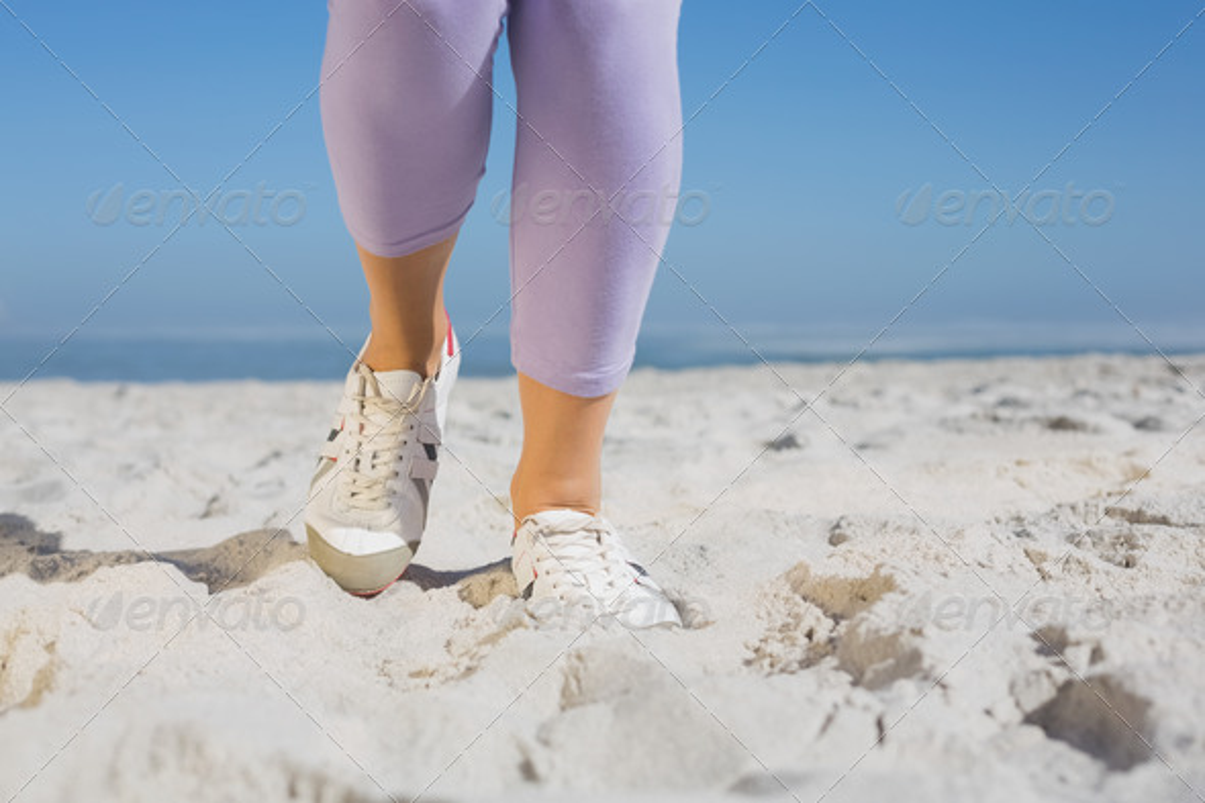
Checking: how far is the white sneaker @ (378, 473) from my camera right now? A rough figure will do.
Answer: 1046 mm
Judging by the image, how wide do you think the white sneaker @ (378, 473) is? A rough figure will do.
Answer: 93 mm
